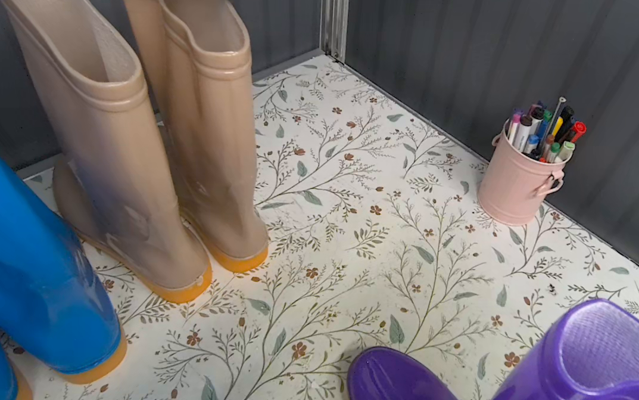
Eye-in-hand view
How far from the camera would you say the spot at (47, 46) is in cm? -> 27.0 cm
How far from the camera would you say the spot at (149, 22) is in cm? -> 34.8 cm
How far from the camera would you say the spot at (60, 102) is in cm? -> 30.2 cm
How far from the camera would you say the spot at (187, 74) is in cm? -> 33.1 cm
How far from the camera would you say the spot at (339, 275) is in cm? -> 48.3 cm
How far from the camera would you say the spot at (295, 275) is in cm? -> 48.3 cm
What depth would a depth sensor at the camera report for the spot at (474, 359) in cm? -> 41.5 cm
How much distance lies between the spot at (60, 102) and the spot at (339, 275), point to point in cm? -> 30.1 cm
